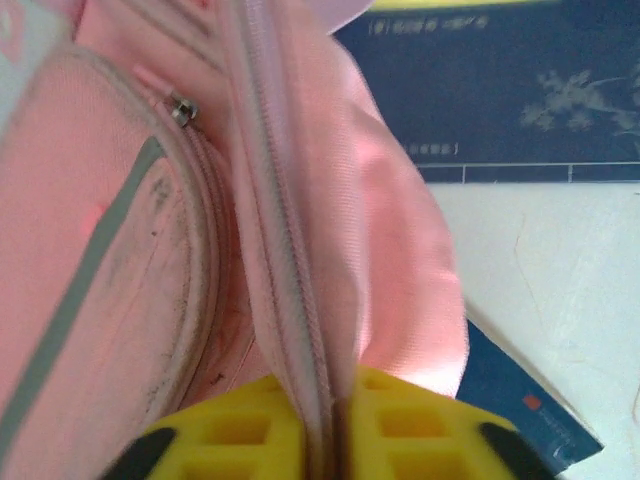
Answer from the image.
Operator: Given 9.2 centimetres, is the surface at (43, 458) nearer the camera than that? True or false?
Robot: false
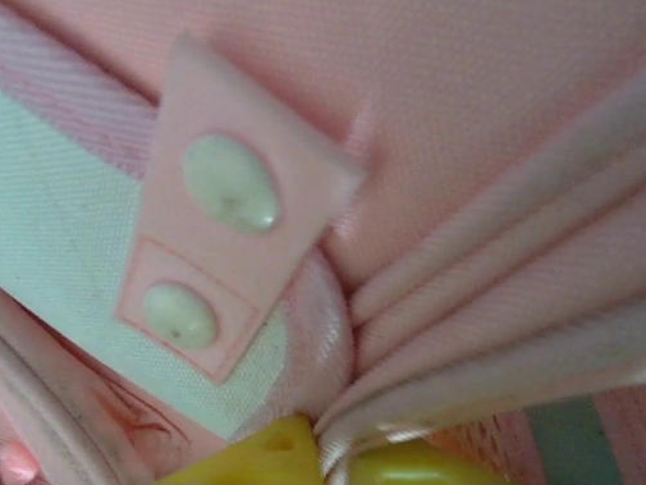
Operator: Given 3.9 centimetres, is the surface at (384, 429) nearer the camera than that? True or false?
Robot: false
